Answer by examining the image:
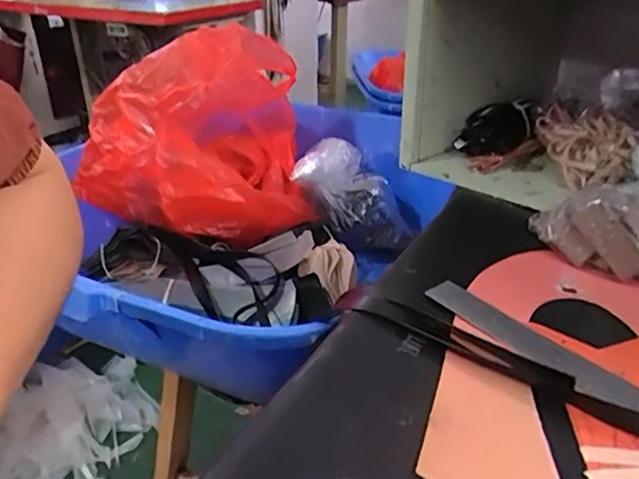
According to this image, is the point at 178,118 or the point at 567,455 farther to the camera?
the point at 178,118

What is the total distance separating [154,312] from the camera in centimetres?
47.4

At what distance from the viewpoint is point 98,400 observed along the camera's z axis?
4.375 ft

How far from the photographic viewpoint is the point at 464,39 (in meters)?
0.688

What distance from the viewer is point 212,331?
1.487 ft

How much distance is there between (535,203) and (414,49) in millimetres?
198

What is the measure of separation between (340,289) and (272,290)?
8.9 cm

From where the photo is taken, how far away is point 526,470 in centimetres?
27.7

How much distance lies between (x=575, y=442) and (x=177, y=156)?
56.0 centimetres

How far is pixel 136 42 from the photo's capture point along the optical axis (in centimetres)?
233.5

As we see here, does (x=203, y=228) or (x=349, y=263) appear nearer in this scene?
(x=349, y=263)

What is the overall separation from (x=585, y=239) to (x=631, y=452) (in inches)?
7.91

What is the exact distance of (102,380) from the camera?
1.372 meters

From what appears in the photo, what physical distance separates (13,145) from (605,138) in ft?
1.731

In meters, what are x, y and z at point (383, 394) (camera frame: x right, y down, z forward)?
(0.041, 0.100, 0.374)

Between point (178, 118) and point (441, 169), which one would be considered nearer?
point (441, 169)

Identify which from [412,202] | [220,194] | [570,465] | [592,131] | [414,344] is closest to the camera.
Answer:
[570,465]

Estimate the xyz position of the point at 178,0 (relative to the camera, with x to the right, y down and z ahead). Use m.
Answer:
(-0.592, -1.004, 2.429)

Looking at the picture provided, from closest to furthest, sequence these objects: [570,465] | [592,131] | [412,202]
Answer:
[570,465], [592,131], [412,202]

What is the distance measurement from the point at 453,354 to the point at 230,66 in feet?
1.747

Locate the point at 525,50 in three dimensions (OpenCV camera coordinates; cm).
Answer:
(23.3, -21.4, 65.6)

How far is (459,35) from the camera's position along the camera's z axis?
691mm

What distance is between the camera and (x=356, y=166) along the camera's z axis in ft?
2.772
